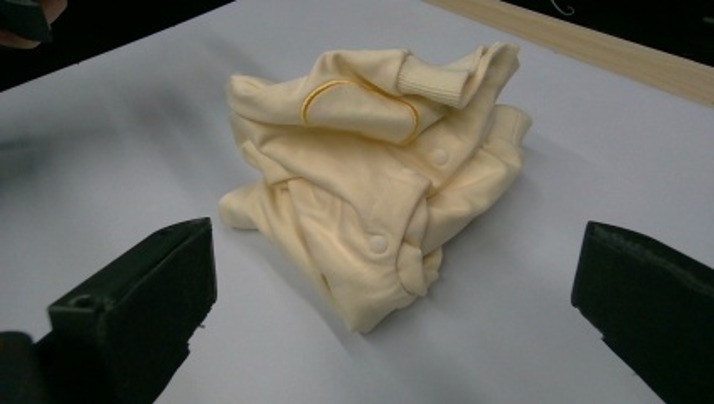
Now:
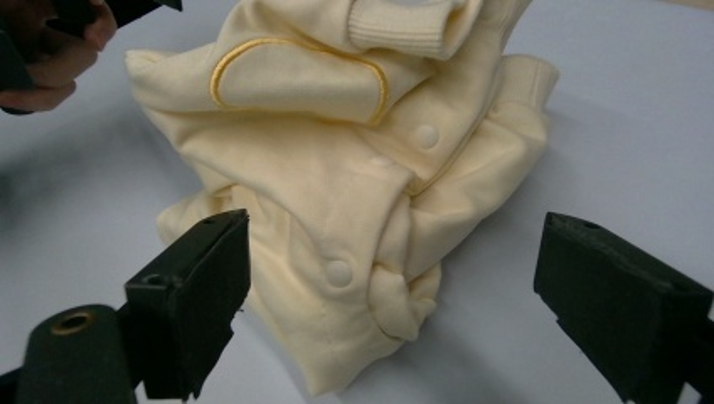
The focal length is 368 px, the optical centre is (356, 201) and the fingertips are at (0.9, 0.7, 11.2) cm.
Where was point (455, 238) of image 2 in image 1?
[454, 229]
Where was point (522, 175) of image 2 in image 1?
[502, 190]
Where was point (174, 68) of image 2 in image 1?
[274, 93]
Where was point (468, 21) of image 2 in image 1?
[477, 83]
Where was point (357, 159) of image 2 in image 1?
[392, 168]
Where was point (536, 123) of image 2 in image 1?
[514, 154]
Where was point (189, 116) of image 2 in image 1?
[273, 126]
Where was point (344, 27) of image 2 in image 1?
[395, 79]
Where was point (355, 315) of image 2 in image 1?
[386, 274]
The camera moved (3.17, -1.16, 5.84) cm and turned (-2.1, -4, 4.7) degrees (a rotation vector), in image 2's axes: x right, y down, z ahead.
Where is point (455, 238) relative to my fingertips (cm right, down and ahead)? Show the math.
Match in image 1: (454, 229)
Lens distortion: small
With the camera's turn undone = (454, 229) rotated by (2.1, 4, -4.7) degrees = (483, 207)
Parallax in y = 207 - 238 = -31 px
Pixels from centre = 207 - 201 = 6 px
Depth = (focal length * move down - pixels from centre * move ahead) / parallax = (368 * (-1.16) - 6 * 5.84) / (-31) = (-426.88 - 35.04) / (-31) = -461.92 / (-31) = 14.9 cm
Right of the camera = (x - centre x) * depth / focal length = (455 - 356) * 14.9 / 368 = 4.0 cm
Down from the camera = (y - centre y) * depth / focal length = (238 - 201) * 14.9 / 368 = 1.5 cm
From the fingertips = (right, down, depth) - fingertips = (4.0, 1.5, 14.9) - (0.9, 0.7, 11.2) = (3.1, 0.8, 3.7) cm
Between the fingers? no
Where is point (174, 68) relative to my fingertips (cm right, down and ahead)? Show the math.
Match in image 1: (274, 93)
Lens distortion: small
With the camera's turn undone = (274, 93) rotated by (2.1, 4, -4.7) degrees = (291, 86)
Parallax in x = 291 - 174 = 117 px
Pixels from centre = 291 - 356 = -65 px
Depth = (focal length * move right - pixels from centre * move ahead) / parallax = (368 * 3.17 - (-65) * 5.84) / 117 = (1166.56 - (-379.6)) / 117 = 1546.16 / 117 = 13.2 cm
Right of the camera = (x - centre x) * depth / focal length = (174 - 356) * 13.2 / 368 = -6.5 cm
Down from the camera = (y - centre y) * depth / focal length = (68 - 201) * 13.2 / 368 = -4.8 cm
From the fingertips = (right, down, depth) - fingertips = (-6.5, -4.8, 13.2) - (0.9, 0.7, 11.2) = (-7.4, -5.5, 2.0) cm
Between the fingers? no
